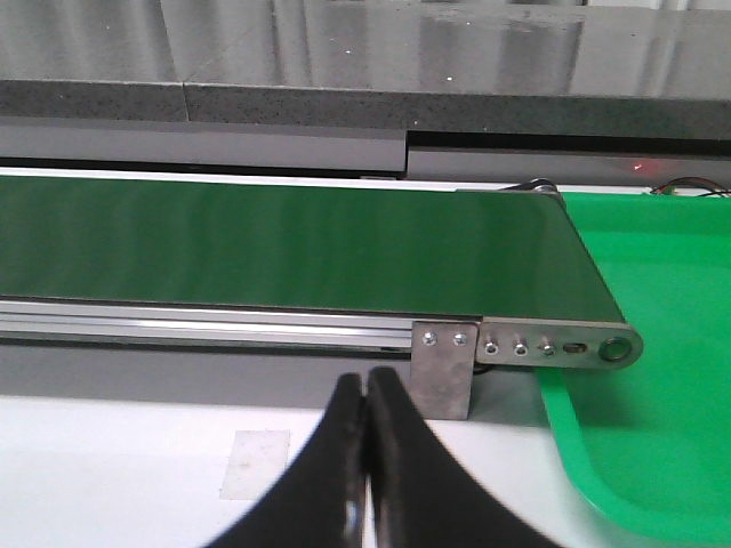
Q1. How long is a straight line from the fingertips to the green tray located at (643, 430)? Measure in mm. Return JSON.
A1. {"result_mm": 257}

